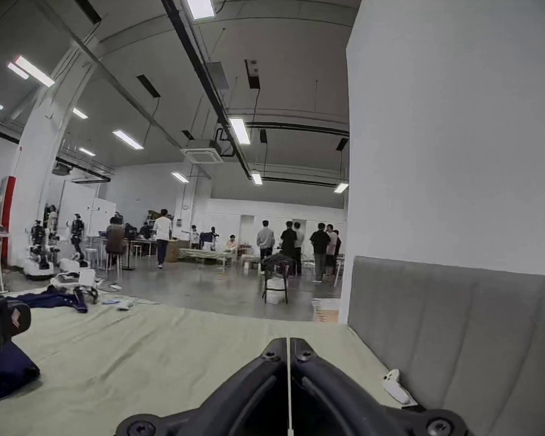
Pick the farther one: the surface at <193, 366> or the surface at <121, 249>.
[1] the surface at <193, 366>
[2] the surface at <121, 249>

[2] the surface at <121, 249>

What distance is the surface at <245, 108> from the camera at?
[1] 6.22 m
[2] 3.47 m

[1] 6.22 m

Determine whether the surface at <326, 90> is located at a distance greater than 2 m from the camera.
[1] Yes
[2] No

[1] Yes

What's nearer the camera in this picture, the surface at <121, 136> or the surface at <351, 62>?
[1] the surface at <351, 62>
[2] the surface at <121, 136>

[1] the surface at <351, 62>

Distance of the surface at <446, 319> from the lens?
[1] 0.55 m
[2] 0.13 m
[3] 0.21 m
[4] 0.34 m

[4] 0.34 m

